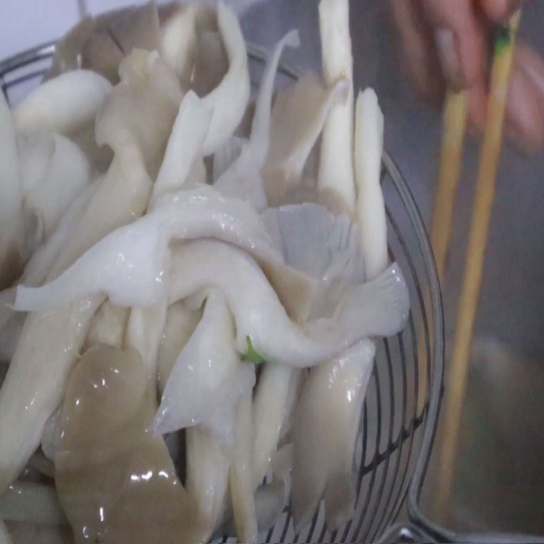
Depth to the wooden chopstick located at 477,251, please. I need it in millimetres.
roughly 327 millimetres
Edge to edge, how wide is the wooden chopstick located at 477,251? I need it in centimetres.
roughly 0.7 centimetres
